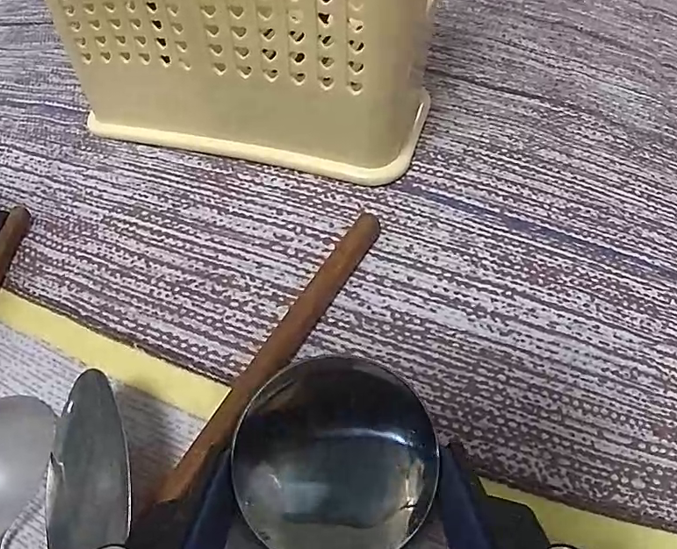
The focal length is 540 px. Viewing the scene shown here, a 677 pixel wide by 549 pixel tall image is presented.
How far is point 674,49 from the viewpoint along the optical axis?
253 millimetres

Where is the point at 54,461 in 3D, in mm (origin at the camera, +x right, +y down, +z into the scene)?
(-64, 41, 103)

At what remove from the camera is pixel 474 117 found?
0.203 m

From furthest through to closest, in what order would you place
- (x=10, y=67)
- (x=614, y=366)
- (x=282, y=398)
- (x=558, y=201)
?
1. (x=10, y=67)
2. (x=558, y=201)
3. (x=614, y=366)
4. (x=282, y=398)

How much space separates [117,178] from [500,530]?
6.70 inches

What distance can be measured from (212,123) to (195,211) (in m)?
0.034

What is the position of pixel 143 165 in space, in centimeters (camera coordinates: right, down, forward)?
(-7.2, -4.1, 18.8)

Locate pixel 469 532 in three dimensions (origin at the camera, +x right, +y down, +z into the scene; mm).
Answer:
(24, 46, 87)

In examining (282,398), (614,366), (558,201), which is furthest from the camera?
(558,201)

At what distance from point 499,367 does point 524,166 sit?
84mm

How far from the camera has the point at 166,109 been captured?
0.599 feet

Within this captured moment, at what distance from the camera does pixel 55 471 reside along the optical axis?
0.101m

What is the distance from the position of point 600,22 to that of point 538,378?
0.237 metres

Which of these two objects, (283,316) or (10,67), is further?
(10,67)

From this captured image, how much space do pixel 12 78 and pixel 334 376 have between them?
0.249 m

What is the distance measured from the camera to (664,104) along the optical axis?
216 millimetres

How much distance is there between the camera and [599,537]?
11.1 cm

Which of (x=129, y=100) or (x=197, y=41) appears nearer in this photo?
(x=197, y=41)

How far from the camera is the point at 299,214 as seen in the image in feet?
0.564

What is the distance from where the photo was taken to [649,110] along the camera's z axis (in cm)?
21.2

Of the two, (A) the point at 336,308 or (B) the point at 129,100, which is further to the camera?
(B) the point at 129,100

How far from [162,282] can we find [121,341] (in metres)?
0.022

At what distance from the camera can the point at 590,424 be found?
12.9cm
